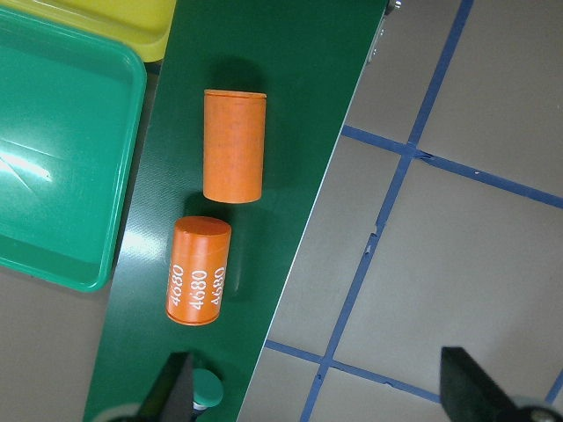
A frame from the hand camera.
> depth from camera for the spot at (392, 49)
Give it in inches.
About 14.5 in from the camera.
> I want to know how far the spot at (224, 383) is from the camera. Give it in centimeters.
About 38.5 cm from the camera.
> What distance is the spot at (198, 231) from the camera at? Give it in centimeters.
It's roughly 31.6 cm from the lens.
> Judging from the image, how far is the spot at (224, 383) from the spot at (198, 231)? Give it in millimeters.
About 162 mm apart.
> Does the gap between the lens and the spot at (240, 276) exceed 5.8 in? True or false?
true
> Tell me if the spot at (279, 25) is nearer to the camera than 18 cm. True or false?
false
